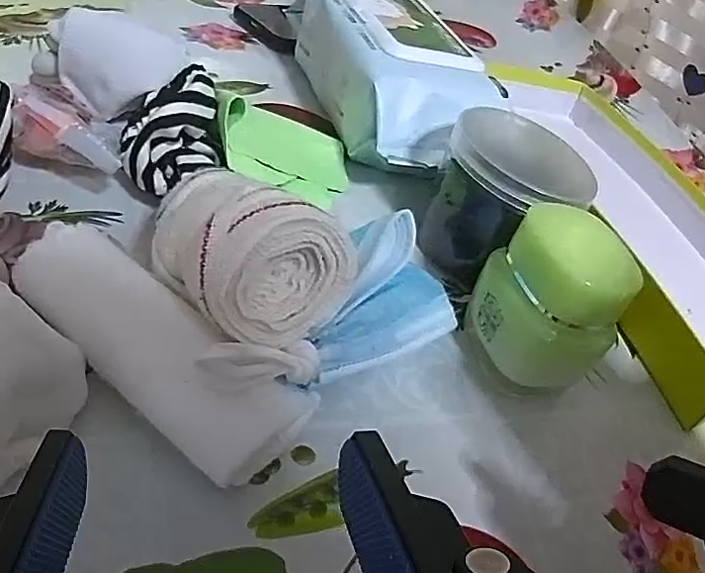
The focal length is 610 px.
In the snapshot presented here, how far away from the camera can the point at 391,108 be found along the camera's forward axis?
0.28 metres

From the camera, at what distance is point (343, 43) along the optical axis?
304 millimetres

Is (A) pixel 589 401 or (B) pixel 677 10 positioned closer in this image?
(A) pixel 589 401

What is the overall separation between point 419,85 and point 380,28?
4.8 cm

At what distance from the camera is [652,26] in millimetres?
796

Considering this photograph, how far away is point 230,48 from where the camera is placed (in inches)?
15.34

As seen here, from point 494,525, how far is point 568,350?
0.221 ft

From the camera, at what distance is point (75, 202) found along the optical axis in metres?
0.23

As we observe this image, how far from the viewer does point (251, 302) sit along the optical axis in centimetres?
16.7

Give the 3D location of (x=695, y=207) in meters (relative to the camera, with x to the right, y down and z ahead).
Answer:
(0.253, -0.055, 0.388)

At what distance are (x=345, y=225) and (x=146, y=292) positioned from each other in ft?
0.41

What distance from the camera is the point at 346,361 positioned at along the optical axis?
188 millimetres

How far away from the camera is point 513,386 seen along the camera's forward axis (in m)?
0.24

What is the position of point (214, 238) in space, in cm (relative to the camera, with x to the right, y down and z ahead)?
(-3.8, -1.3, 16.4)

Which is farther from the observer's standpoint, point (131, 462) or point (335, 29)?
point (335, 29)

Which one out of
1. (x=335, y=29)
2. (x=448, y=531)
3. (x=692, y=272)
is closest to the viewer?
(x=448, y=531)

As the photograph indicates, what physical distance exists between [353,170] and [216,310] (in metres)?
0.17

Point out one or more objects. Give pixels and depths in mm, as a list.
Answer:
- cream waffle-weave roll (261, 250): 164 mm
